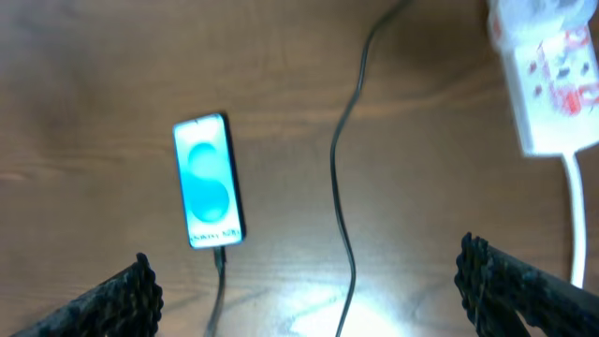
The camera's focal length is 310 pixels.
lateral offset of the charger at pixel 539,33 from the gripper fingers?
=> 0.204 m to the right
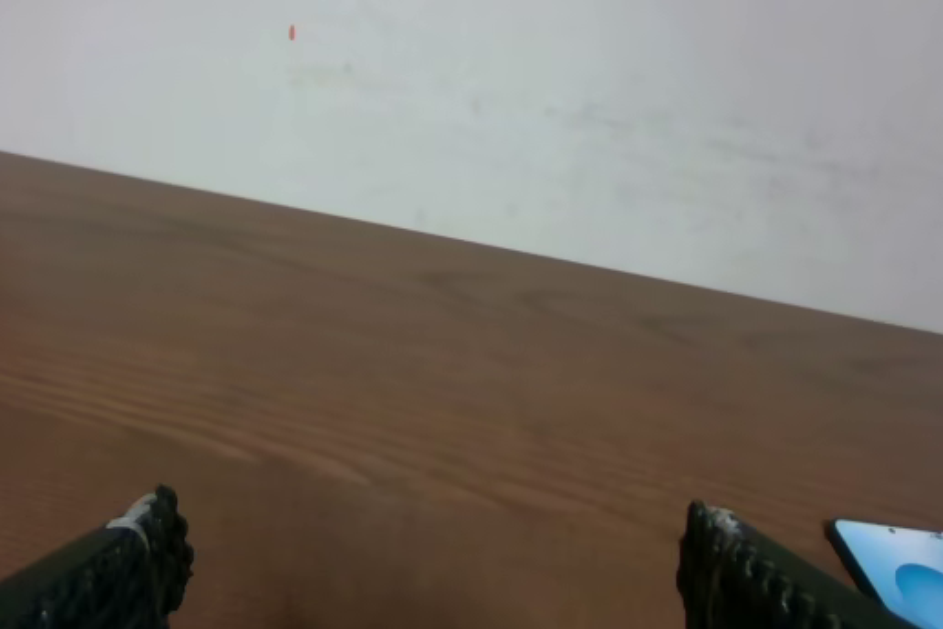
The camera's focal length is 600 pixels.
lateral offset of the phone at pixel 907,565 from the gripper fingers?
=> 0.253 m to the right
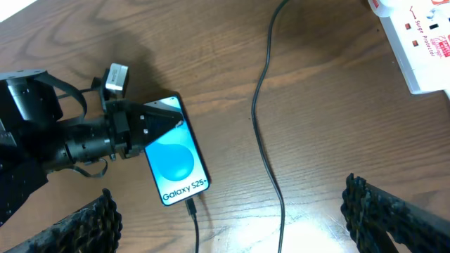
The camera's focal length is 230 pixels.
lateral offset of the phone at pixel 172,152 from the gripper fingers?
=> 0.079 m to the left
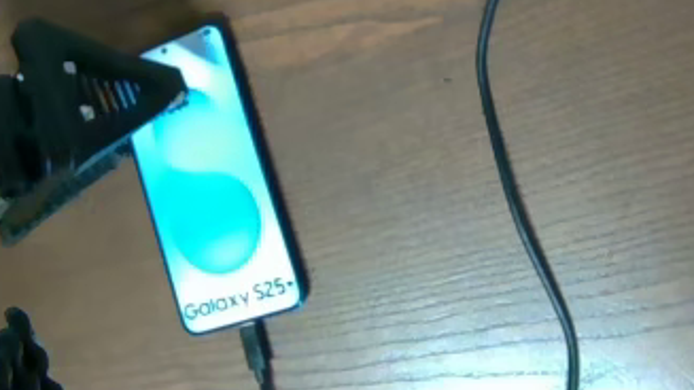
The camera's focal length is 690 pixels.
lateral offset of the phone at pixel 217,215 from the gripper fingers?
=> 0.082 m to the left
